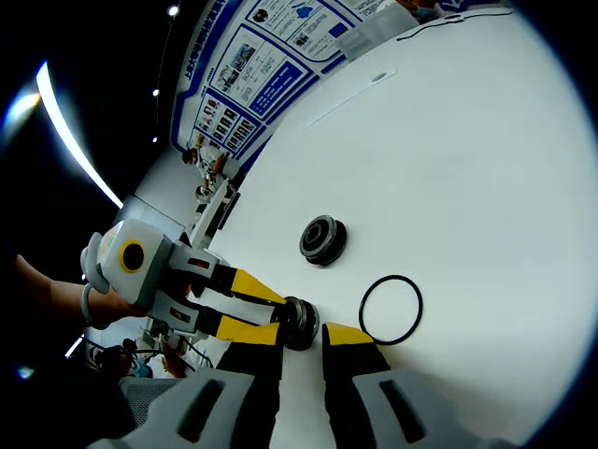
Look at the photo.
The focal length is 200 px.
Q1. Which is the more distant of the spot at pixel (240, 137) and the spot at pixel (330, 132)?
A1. The spot at pixel (240, 137)

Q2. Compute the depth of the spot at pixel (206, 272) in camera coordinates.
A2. 15.7 cm

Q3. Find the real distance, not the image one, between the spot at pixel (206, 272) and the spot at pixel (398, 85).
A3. 37.4 cm

